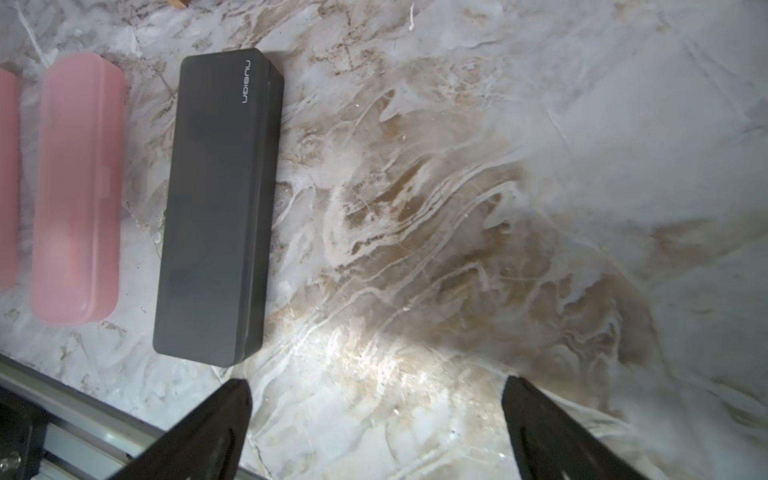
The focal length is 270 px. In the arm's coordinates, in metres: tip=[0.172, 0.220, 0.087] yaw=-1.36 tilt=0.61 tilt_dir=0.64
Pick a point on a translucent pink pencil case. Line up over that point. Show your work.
Translucent pink pencil case: at (76, 242)
Spot straight below the gripper: (414, 337)
Error right in the picture ≈ -0.271 m
Error up in the picture ≈ 0.057 m
Picture right, in the arm's axes = (cos(yaw), sin(yaw)) = (cos(-1.36), sin(-1.36)) = (0.209, -0.978)
Picture up, in the arm's axes = (-sin(yaw), cos(yaw)) = (0.978, 0.209)
Move = error right × picture right + error up × picture up = -0.271 × (0.209, -0.978) + 0.057 × (0.978, 0.209) = (-0.001, 0.277) m
New position = tip + move = (0.172, 0.220) + (-0.001, 0.277) = (0.171, 0.497) m
Distance to move = √((-0.001)² + 0.277²) = 0.277 m
Lined up to begin with (within 0.02 m)? 0.277 ≥ 0.02, so no
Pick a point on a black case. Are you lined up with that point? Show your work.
Black case: at (212, 291)
Spot straight below the gripper: (414, 337)
Error right in the picture ≈ -0.129 m
Error up in the picture ≈ 0.026 m
Picture right, in the arm's axes = (cos(yaw), sin(yaw)) = (cos(-1.36), sin(-1.36)) = (0.209, -0.978)
Picture up, in the arm's axes = (-sin(yaw), cos(yaw)) = (0.978, 0.209)
Move = error right × picture right + error up × picture up = -0.129 × (0.209, -0.978) + 0.026 × (0.978, 0.209) = (-0.002, 0.132) m
New position = tip + move = (0.172, 0.220) + (-0.002, 0.132) = (0.170, 0.352) m
Distance to move = √((-0.002)² + 0.132²) = 0.132 m
Lined up (within 0.02 m)? 0.132 ≥ 0.02, so no
